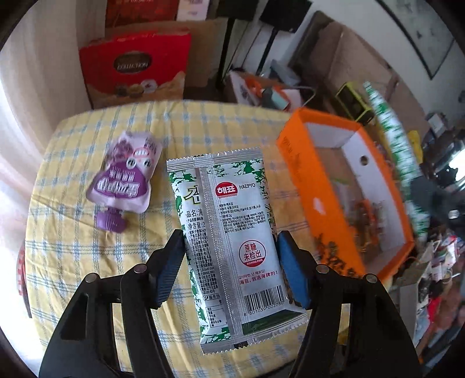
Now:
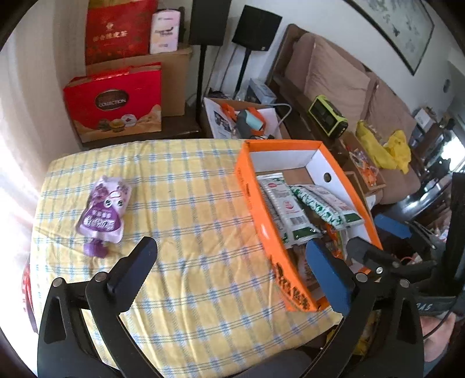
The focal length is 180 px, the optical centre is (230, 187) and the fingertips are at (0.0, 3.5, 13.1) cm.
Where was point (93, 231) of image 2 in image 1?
[109, 197]
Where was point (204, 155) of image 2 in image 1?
[244, 121]
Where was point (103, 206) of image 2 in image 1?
[125, 166]
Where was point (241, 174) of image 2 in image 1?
[287, 144]
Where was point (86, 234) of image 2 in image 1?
[99, 202]
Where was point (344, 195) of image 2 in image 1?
[379, 180]
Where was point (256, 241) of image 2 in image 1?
[303, 218]
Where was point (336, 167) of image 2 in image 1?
[374, 152]
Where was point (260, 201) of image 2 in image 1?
[319, 172]
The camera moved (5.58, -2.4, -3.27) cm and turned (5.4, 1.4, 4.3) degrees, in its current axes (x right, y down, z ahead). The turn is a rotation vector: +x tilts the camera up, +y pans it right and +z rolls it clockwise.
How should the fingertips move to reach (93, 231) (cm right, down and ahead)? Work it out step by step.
Match in image 1: (109, 197)
Lens distortion: too large to triangulate
Depth ≈ 18.3 cm
Right of the camera ≈ -18.4 cm
Down from the camera ≈ 5.8 cm
From the fingertips = (right, down, depth) − fingertips = (-18.4, 5.8, 18.3) − (0.0, 3.5, 13.1) = (-18.4, 2.3, 5.2) cm
Is that point where the fingertips would close? no
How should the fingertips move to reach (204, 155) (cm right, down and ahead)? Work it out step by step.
Match in image 1: (244, 121)
Lens distortion: small
Corrected for the turn = (244, 121) rotated by (-5.4, -1.4, -4.3) degrees = (235, 139)
Shift in x = 235 − 204 = 31 px
Pixels from centre = 235 − 230 = 5 px
Depth = (focal length × move right − pixels from centre × move ahead) ÷ shift = (180 × 5.58 − 5 × (-3.27)) ÷ 31 = (1004.4 − (-16.35)) ÷ 31 = 1020.75 ÷ 31 = 32.9 cm
Right of the camera ≈ -5.0 cm
Down from the camera ≈ -5.9 cm
From the fingertips = (right, down, depth) − fingertips = (-5.0, -5.9, 32.9) − (0.0, 3.5, 13.1) = (-5.0, -9.4, 19.8) cm
Is that point where the fingertips would close? no
